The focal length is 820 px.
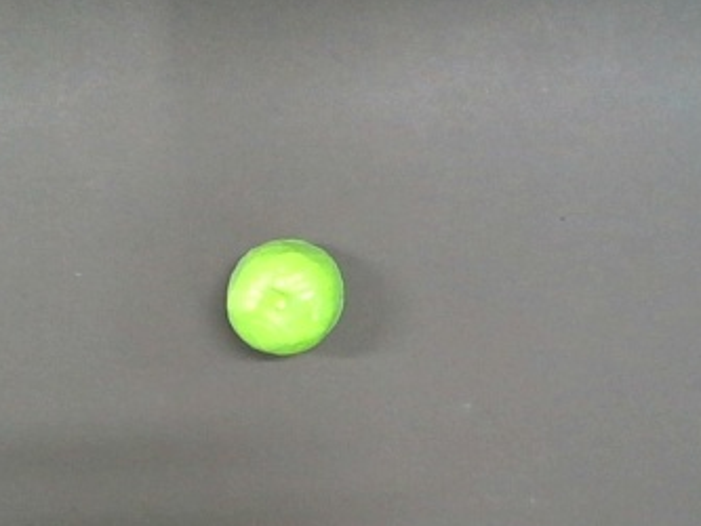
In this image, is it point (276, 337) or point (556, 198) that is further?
point (556, 198)

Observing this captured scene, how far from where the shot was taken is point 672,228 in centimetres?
57.4

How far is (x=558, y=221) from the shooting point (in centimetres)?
57.3

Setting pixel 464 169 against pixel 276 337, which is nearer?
pixel 276 337

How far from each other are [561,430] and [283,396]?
7.99 inches

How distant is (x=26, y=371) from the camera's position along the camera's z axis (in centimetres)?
57.8

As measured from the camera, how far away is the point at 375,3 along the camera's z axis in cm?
55.9

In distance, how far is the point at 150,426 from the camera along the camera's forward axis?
0.583 m

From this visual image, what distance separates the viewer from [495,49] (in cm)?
56.3

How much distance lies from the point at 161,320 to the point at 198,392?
5.8cm

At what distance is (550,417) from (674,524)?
0.127 m

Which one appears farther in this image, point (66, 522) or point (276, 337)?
point (66, 522)

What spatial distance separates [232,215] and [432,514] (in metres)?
0.262

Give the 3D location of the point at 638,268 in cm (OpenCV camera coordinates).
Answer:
(20.0, 0.5, 57.6)

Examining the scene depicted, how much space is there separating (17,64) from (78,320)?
17.8 centimetres

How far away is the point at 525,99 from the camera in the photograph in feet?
1.856

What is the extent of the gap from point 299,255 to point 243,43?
0.498ft

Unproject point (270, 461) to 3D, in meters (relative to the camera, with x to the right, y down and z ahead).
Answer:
(-0.059, 0.146, 0.586)

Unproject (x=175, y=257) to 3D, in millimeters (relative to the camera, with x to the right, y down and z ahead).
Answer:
(-123, -3, 572)

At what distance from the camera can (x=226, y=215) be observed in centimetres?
57.0

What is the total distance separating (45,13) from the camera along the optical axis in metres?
0.557
